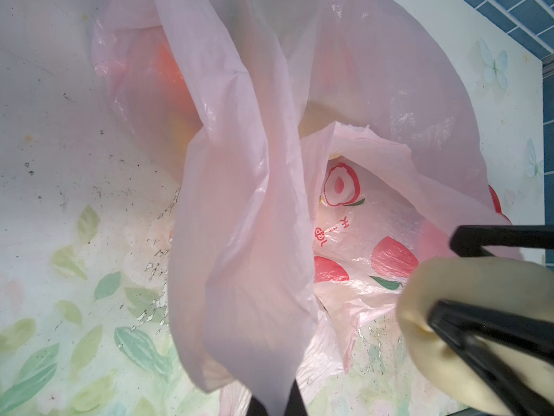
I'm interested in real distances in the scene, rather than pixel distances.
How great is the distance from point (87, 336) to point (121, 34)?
265mm

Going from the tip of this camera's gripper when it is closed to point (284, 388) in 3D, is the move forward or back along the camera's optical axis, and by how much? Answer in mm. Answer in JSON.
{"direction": "back", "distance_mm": 22}

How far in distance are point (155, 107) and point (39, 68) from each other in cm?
9.0

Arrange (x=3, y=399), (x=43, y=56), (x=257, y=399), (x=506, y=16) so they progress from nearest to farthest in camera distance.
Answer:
(x=257, y=399) → (x=3, y=399) → (x=43, y=56) → (x=506, y=16)

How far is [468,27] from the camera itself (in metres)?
0.492

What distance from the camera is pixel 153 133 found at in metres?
0.236

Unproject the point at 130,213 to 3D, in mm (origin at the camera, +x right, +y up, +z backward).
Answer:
(-139, -6, -220)

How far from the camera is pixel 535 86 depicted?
595 mm

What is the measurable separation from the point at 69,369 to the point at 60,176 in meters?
0.155

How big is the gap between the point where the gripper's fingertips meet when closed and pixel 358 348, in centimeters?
27.6

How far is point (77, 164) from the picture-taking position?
208 mm

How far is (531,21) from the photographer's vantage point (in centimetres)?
56.3

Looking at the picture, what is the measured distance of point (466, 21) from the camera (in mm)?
490

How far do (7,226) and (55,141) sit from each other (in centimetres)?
7.5

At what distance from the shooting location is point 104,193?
214 millimetres

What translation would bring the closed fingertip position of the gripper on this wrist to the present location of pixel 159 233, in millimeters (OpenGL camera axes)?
(-114, 34, -138)

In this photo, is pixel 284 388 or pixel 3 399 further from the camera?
pixel 3 399

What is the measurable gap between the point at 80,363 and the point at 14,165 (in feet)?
0.542

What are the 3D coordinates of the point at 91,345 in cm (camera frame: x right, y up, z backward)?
(-16.4, -11.3, -19.5)

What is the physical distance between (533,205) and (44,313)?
86.8 cm

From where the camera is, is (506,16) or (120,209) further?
(506,16)

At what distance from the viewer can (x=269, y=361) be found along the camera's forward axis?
8.4 centimetres

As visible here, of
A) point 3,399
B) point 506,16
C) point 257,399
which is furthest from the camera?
point 506,16

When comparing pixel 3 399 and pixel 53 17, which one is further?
pixel 53 17

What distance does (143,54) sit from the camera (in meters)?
0.242

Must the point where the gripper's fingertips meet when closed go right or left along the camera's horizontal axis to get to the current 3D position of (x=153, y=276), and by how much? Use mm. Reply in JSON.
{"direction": "left", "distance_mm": 118}

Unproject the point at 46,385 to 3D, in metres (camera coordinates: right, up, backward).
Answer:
(-0.193, -0.138, -0.179)
